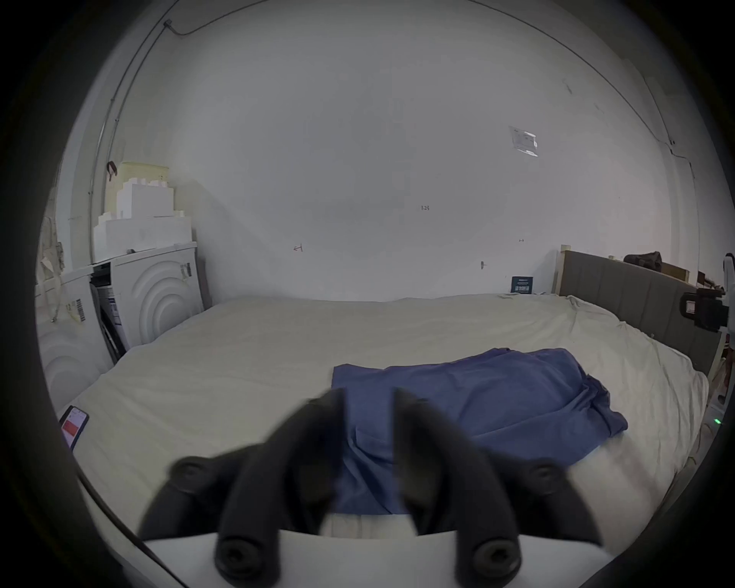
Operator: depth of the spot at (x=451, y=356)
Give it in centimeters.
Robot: The camera is 54.2 cm from the spot at (x=451, y=356).
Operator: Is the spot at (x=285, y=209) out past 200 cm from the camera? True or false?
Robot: false
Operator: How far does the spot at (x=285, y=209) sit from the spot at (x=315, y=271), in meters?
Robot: About 0.358 m.
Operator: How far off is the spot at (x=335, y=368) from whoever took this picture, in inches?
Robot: About 19.3 in from the camera.
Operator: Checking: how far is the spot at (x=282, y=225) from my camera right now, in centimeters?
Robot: About 101.8 cm.
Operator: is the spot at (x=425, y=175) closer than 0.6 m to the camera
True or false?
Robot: false
